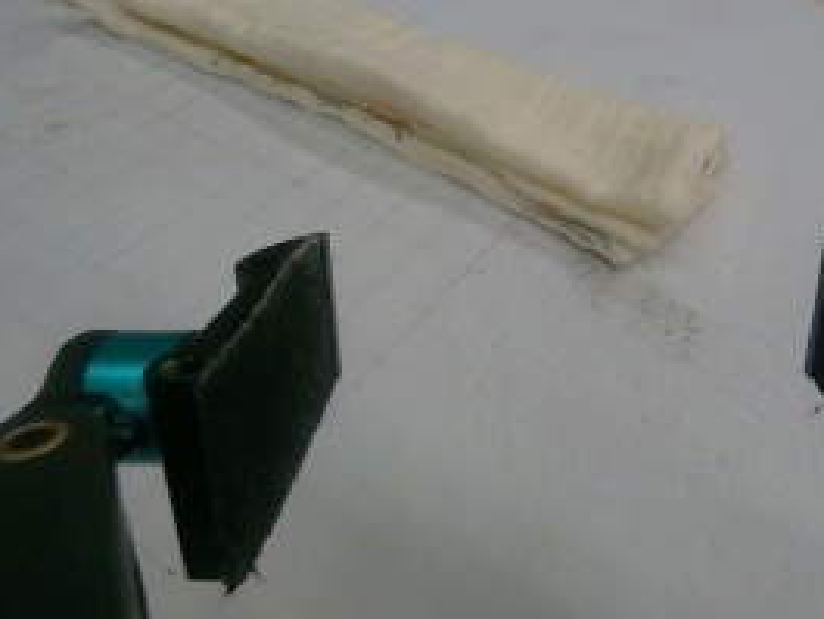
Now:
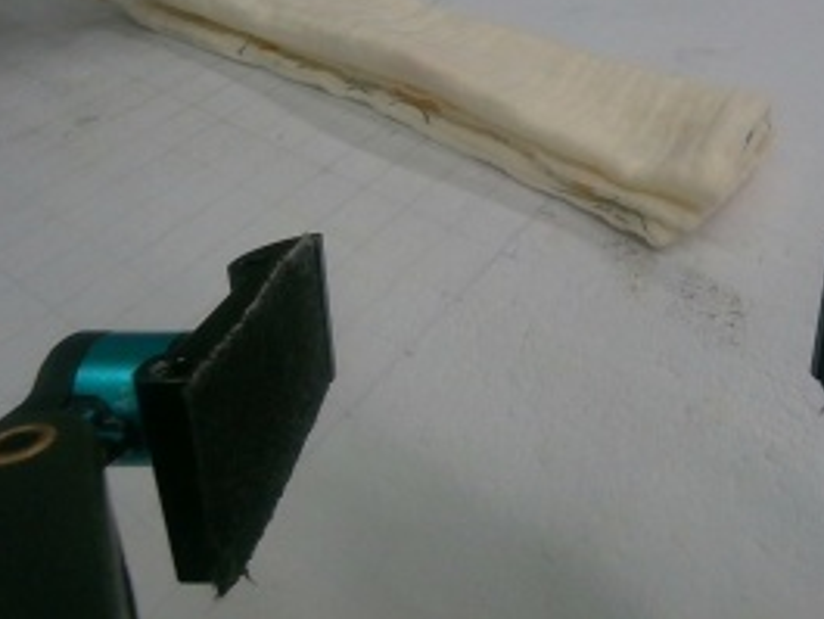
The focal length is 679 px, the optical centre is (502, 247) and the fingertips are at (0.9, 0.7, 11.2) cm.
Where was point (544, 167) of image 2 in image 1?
[512, 186]
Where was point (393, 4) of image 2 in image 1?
[367, 23]
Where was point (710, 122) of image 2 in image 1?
[670, 149]
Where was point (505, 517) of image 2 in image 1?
[472, 520]
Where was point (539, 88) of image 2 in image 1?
[509, 111]
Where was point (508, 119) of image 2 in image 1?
[478, 140]
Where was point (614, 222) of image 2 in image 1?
[577, 241]
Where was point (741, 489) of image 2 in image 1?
[693, 493]
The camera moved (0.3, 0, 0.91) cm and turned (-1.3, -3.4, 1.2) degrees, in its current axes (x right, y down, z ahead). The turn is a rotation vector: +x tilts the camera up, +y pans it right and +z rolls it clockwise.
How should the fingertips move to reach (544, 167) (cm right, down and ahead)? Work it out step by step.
Match in image 1: (512, 186)
Lens distortion: small
Corrected for the turn = (512, 186) rotated by (1.3, 3.4, -1.2) degrees = (551, 170)
Shift in x = 551 - 544 = 7 px, too small to triangulate
Depth ~ 23.6 cm
Right of the camera = (x - centre x) * depth / focal length = (544 - 502) * 23.6 / 679 = 1.5 cm
Down from the camera = (y - centre y) * depth / focal length = (167 - 247) * 23.6 / 679 = -2.8 cm
From the fingertips = (right, down, depth) - fingertips = (1.5, -2.8, 23.6) - (0.9, 0.7, 11.2) = (0.6, -3.5, 12.4) cm
Between the fingers? no
